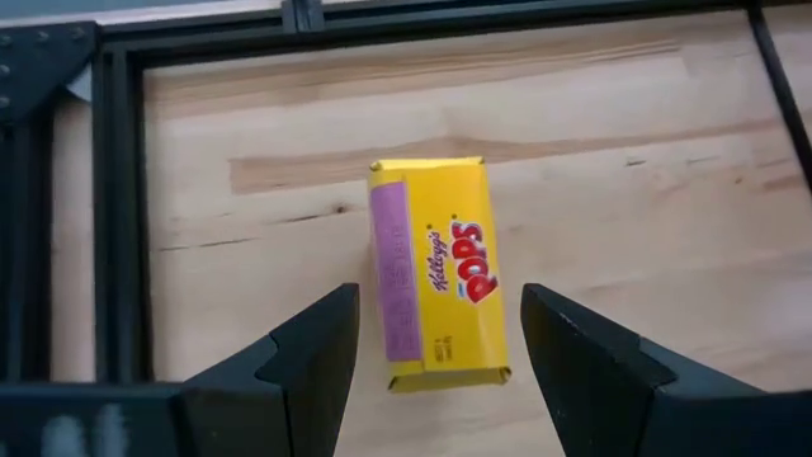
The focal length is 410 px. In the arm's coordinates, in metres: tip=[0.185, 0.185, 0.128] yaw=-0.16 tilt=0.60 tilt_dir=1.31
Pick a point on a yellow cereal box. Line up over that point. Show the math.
Yellow cereal box: pixel (437, 274)
Going straight down, the gripper lands at: (437, 308)
Gap right in the picture ≈ 0.000 m
Gap up in the picture ≈ 0.010 m
Picture right, in the arm's axes = (cos(yaw), sin(yaw)) = (cos(-0.16), sin(-0.16)) = (0.987, -0.159)
Picture up, in the arm's axes = (-sin(yaw), cos(yaw)) = (0.159, 0.987)
Move = gap right × picture right + gap up × picture up = 0.000 × (0.987, -0.159) + 0.010 × (0.159, 0.987) = (0.002, 0.010) m
New position = tip + move = (0.185, 0.185) + (0.002, 0.010) = (0.187, 0.195) m
Distance to move = √(0.002² + 0.010²) = 0.010 m
Lined up to begin with (within 0.02 m)? 0.010 < 0.02, so yes
